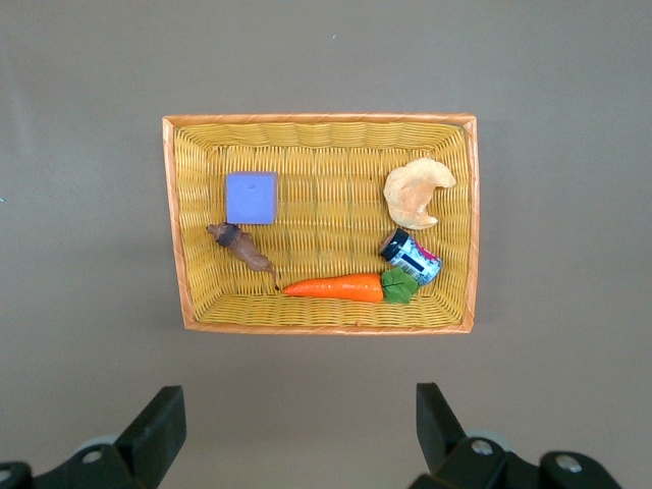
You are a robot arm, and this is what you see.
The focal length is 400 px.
For alignment with the basket at (x=333, y=160), would you move the gripper left or right? right
What distance along the pointing axis separates the jaws from the basket at (x=333, y=160)? ~15.7 inches
